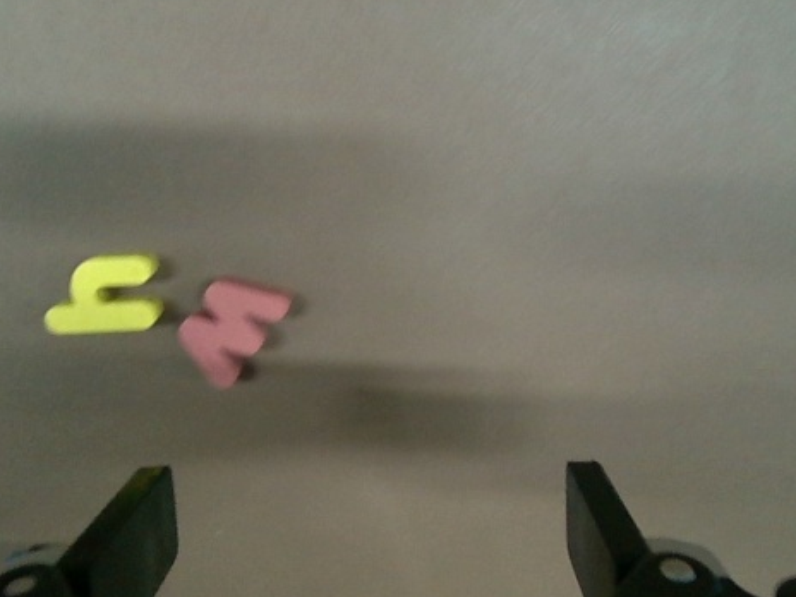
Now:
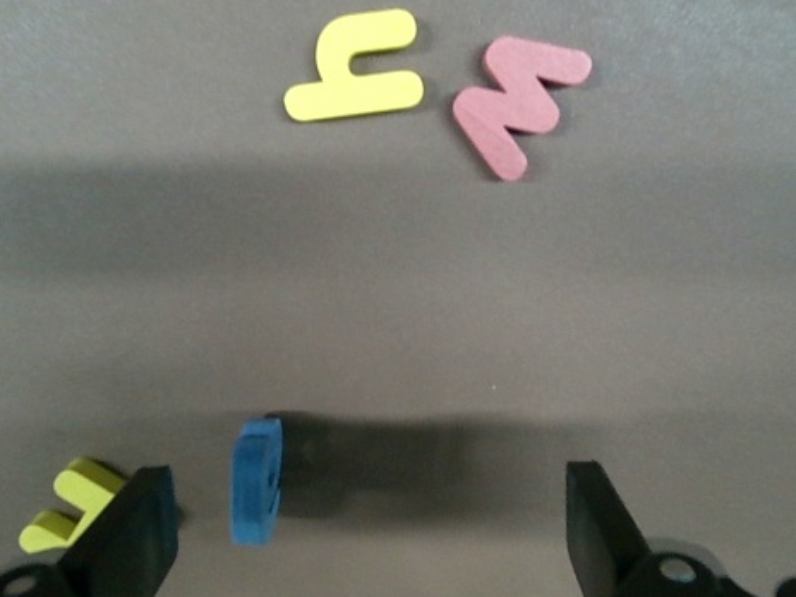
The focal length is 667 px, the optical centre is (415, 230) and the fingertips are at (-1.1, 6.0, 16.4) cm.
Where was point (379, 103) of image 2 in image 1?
[120, 325]
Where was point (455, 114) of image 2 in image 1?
[180, 336]
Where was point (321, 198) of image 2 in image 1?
[75, 390]
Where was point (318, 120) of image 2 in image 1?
[70, 335]
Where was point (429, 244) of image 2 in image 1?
[162, 429]
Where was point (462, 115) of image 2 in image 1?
[185, 338]
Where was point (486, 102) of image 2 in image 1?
[204, 329]
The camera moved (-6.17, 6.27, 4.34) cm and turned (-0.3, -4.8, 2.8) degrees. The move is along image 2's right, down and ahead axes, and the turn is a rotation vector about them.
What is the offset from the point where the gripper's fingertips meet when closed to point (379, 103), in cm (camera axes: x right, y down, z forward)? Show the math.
Match in image 1: (120, 325)
Lens distortion: small
With the camera's turn undone = (120, 325) rotated by (0.3, 4.8, -2.8) degrees = (189, 331)
Parallax in y = 331 - 103 = 228 px
Pixels from centre = 331 - 230 = 101 px
Depth = (focal length * move down - pixels from centre * move ahead) / parallax = (667 * 6.27 - 101 * 4.34) / 228 = (4182.09 - 438.34) / 228 = 3743.75 / 228 = 16.4 cm
Right of the camera = (x - centre x) * depth / focal length = (379 - 415) * 16.4 / 667 = -0.9 cm
Down from the camera = (y - centre y) * depth / focal length = (103 - 230) * 16.4 / 667 = -3.1 cm
Offset = (right, down, depth) - fingertips = (-0.9, -3.1, 16.4) - (-1.1, 6.0, 16.4) = (0.2, -9.1, 0.0) cm
Between the fingers? no
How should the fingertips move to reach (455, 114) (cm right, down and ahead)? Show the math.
Match in image 1: (180, 336)
Lens distortion: small
With the camera's turn undone = (180, 336) rotated by (0.3, 4.8, -2.8) degrees = (246, 340)
Parallax in y = 340 - 114 = 226 px
Pixels from centre = 340 - 230 = 110 px
Depth = (focal length * move down - pixels from centre * move ahead) / parallax = (667 * 6.27 - 110 * 4.34) / 226 = (4182.09 - 477.4) / 226 = 3704.69 / 226 = 16.4 cm
Right of the camera = (x - centre x) * depth / focal length = (455 - 415) * 16.4 / 667 = 1.0 cm
Down from the camera = (y - centre y) * depth / focal length = (114 - 230) * 16.4 / 667 = -2.9 cm
Offset = (right, down, depth) - fingertips = (1.0, -2.9, 16.4) - (-1.1, 6.0, 16.4) = (2.1, -8.9, 0.0) cm
Between the fingers? no
